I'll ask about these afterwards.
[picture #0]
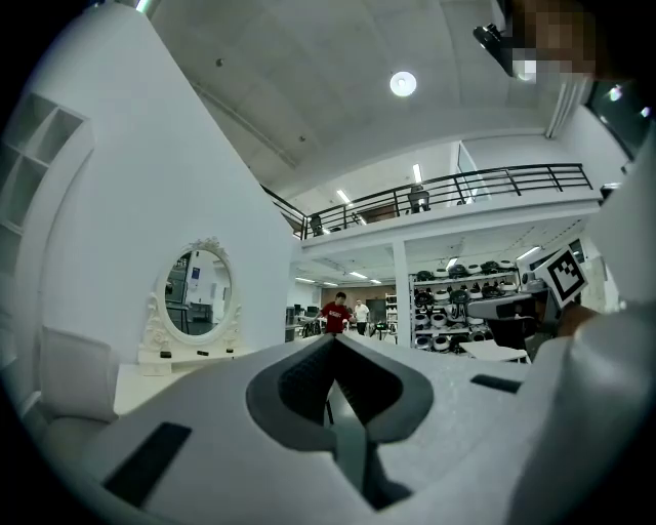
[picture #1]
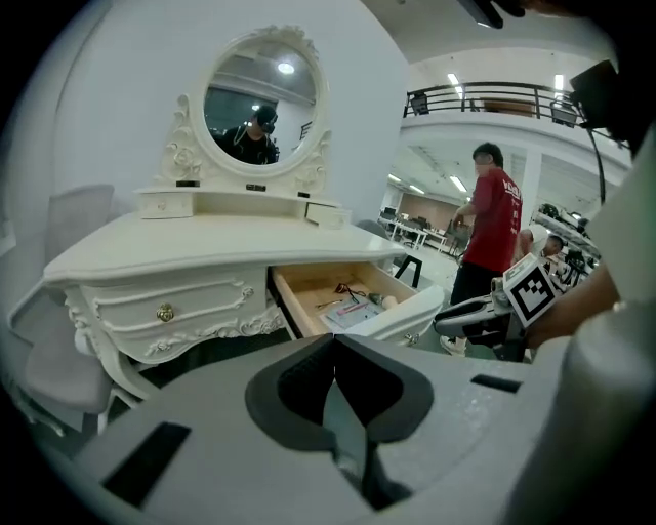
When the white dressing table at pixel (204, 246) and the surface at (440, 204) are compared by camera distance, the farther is the surface at (440, 204).
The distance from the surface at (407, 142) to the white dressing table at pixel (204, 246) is 3.7 m.
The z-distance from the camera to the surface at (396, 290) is 0.4 m.
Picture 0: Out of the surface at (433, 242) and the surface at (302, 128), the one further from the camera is the surface at (302, 128).
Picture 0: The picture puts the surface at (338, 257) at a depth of 4.6 m.
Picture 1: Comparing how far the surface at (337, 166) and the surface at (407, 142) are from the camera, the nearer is the surface at (337, 166).
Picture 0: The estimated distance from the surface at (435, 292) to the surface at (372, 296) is 4.9 m.
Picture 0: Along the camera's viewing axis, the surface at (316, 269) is 5.5 m out.
